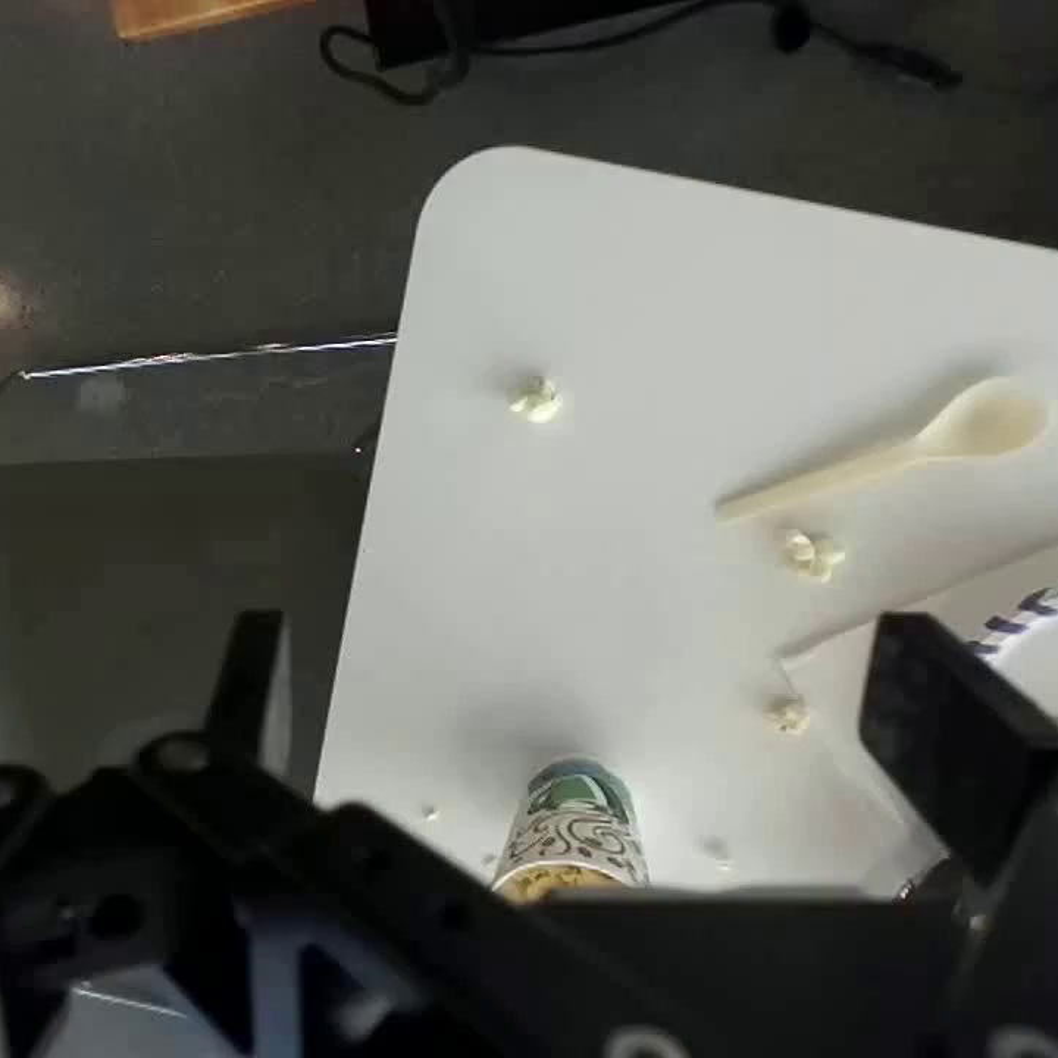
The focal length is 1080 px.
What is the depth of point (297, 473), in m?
0.989
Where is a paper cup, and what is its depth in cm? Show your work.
Pixel: (575, 850)
Endpoints: (509, 835), (636, 818)
Span in the image = √((636 − 509)² + (835 − 818)²) = 128 px
Physical span ≈ 6.7 cm
Distance = focal length × physical span / span in the image = 1080 × 6.7 / 128 = 56.5 cm
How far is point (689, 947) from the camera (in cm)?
9.0
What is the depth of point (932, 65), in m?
1.133
